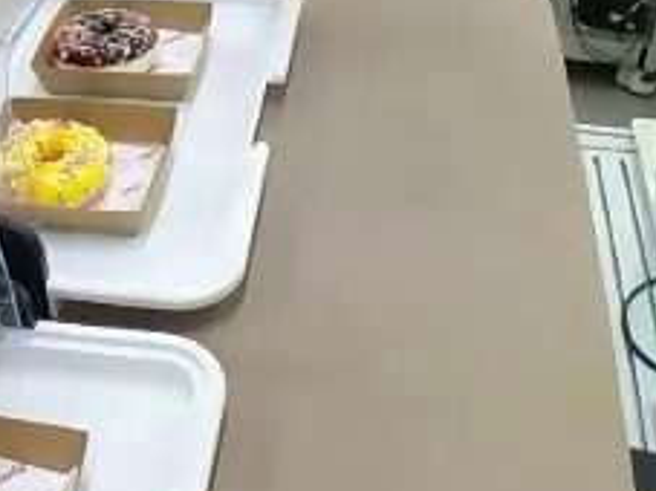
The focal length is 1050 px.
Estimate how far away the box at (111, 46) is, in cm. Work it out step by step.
True size ≈ 14.9 cm
Edges: (39, 42), (207, 52)
Size in the image = √((207 − 39)² + (52 − 42)²) = 168 px
Depth = focal length × true size ÷ size in the image = 1050 × 14.9 ÷ 168 = 93.1 cm
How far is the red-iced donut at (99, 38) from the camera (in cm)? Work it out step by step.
True size ≈ 8.8 cm
Edges: (57, 41), (158, 32)
Size in the image = √((158 − 57)² + (41 − 32)²) = 101 px
Depth = focal length × true size ÷ size in the image = 1050 × 8.8 ÷ 101 = 91.5 cm
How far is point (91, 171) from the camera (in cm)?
76.0
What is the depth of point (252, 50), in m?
0.929
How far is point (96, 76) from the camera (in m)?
0.860
